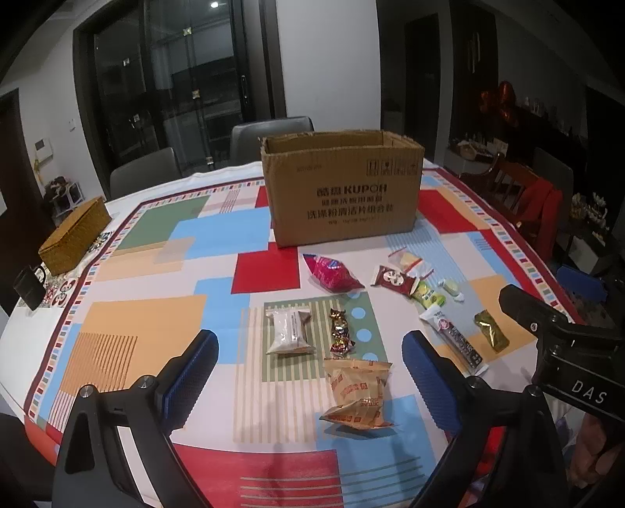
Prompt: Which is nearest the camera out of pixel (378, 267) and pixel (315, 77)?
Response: Pixel (378, 267) sits closer.

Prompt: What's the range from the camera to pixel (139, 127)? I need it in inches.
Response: I'd say 48.7 in.

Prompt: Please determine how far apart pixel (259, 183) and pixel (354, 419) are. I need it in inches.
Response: I'd say 23.0 in.

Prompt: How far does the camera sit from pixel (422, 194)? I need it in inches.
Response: Approximately 19.9 in.

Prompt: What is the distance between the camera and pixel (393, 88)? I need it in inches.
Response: Looks like 110.1 in.

